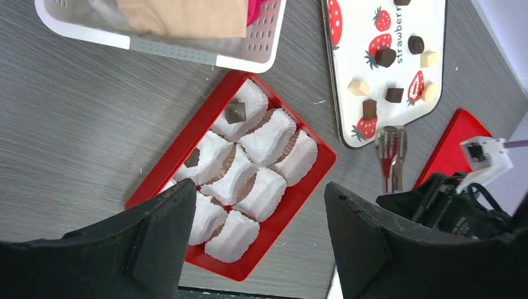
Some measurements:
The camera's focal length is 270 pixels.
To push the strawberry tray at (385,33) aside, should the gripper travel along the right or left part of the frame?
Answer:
right
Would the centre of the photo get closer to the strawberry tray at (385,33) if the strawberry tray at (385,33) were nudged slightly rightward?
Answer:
no
